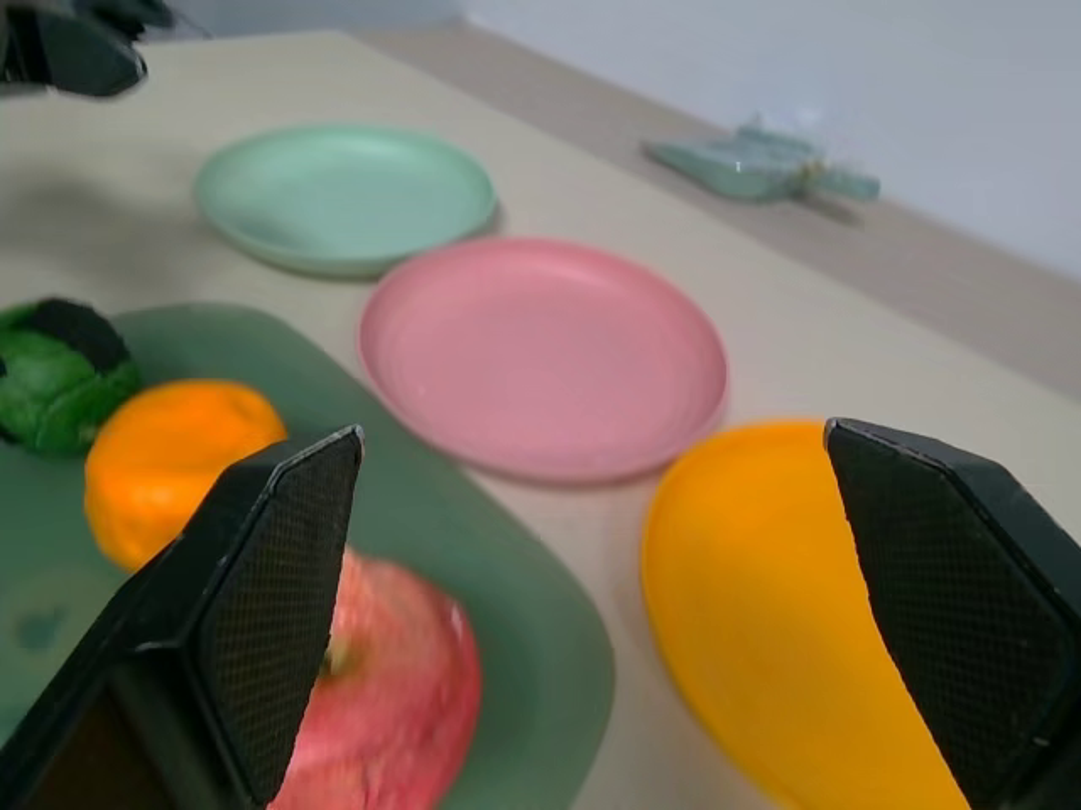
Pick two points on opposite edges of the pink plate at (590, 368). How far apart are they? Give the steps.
Real span ≈ 19.5 cm
Opposite edges: (362, 323), (723, 395)
Apparent span = √((723 - 362)² + (395 - 323)²) = 368 px
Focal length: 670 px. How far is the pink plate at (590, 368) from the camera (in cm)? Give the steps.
Distance = focal length · real span / apparent span = 670 · 19.5 / 368 = 35.5 cm
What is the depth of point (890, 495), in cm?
8.3
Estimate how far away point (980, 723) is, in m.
0.068
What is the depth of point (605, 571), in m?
0.276
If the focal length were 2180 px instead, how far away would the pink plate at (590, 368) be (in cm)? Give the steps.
Distance = focal length · real span / apparent span = 2180 · 19.5 / 368 = 115.5 cm
